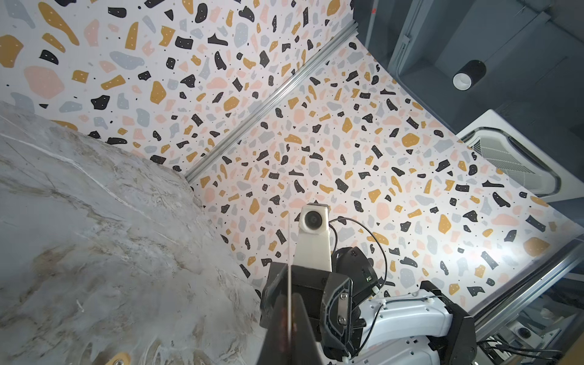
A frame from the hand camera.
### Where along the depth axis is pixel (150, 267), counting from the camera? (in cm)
around 40.4 cm

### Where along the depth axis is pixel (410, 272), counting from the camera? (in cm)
around 71.0 cm

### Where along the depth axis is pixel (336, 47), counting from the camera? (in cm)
around 88.3 cm

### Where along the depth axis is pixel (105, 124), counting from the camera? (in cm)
around 53.4 cm

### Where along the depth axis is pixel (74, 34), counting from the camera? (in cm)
around 39.0 cm

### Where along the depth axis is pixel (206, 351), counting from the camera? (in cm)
around 39.0 cm

